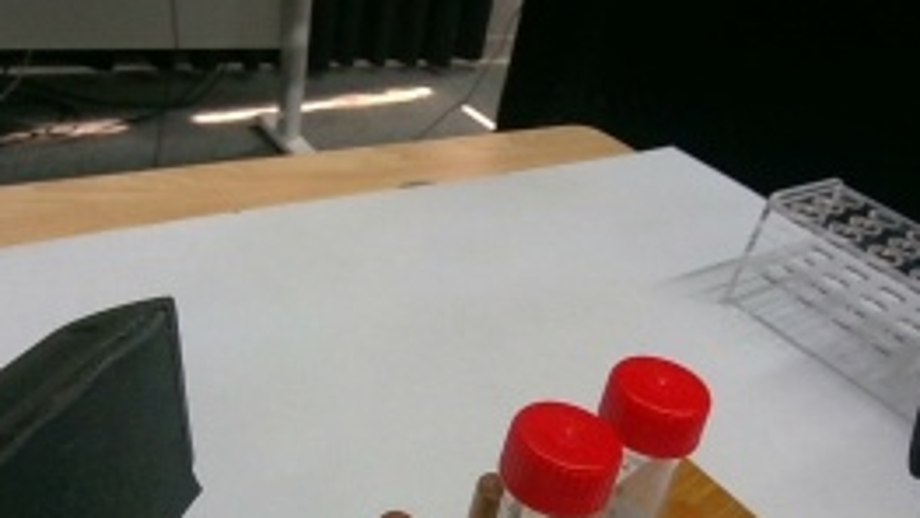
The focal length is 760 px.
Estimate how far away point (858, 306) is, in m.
0.465
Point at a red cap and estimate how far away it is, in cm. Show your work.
Location: (655, 397)
Edges: (605, 390), (701, 423)
Apparent size = √((701 - 605)² + (423 - 390)²) = 102 px
True size ≈ 1.9 cm
Depth = focal length · true size / apparent size = 760 · 1.9 / 102 = 14.2 cm
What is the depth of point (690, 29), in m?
1.291
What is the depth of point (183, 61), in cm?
215.7
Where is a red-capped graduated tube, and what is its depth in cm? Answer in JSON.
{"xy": [564, 449], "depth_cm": 13.2}
